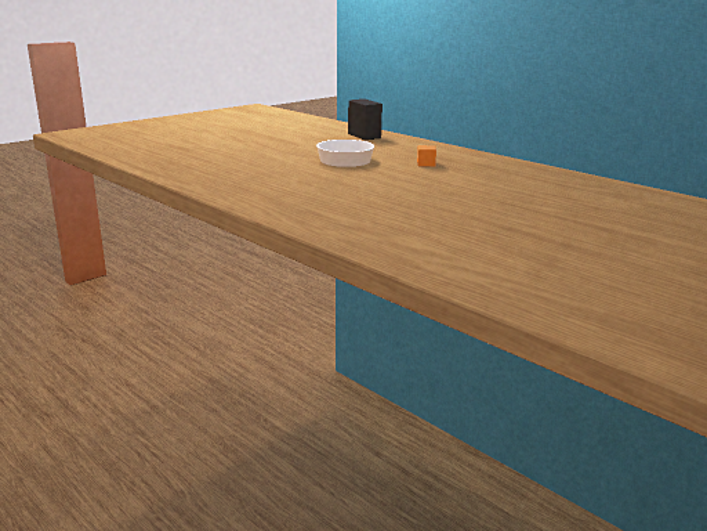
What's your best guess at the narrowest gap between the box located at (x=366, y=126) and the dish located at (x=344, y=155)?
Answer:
4.4 inches
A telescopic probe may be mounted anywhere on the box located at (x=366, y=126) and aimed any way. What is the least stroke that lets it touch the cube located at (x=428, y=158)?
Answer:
7.2 inches
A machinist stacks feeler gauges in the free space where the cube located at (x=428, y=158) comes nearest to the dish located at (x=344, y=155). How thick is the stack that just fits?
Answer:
2.9 inches
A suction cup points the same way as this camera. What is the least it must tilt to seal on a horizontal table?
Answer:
67 degrees
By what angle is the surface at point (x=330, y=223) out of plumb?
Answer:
90 degrees
